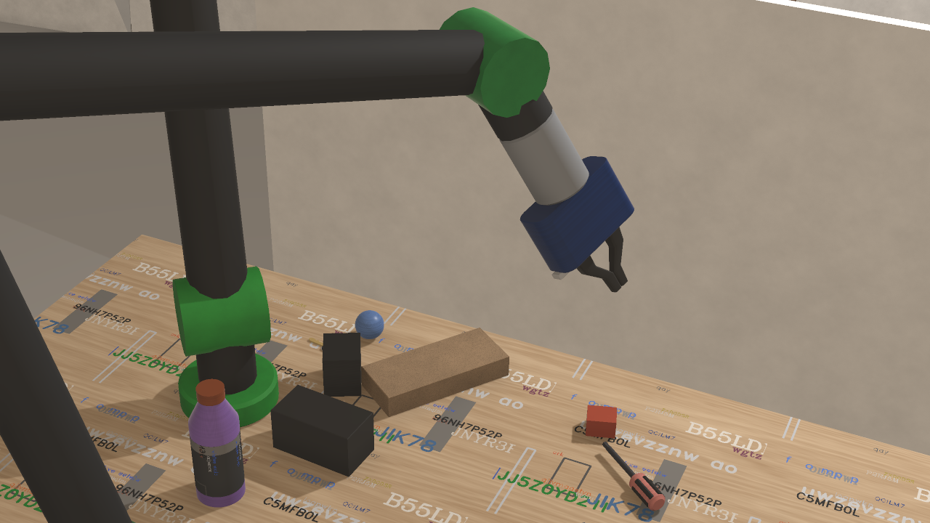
the ball located at 369,325 depth from viewpoint = 1.72 m
distance the bottle located at 216,447 to the block located at 601,421 = 0.45 m
the block located at 601,421 distance from viewpoint = 1.58 m
the bottle located at 216,447 distance from lens = 1.43 m
the screwdriver located at 640,484 depth value = 1.49 m
the spot at 383,366 or the spot at 574,349 farther away = the spot at 574,349
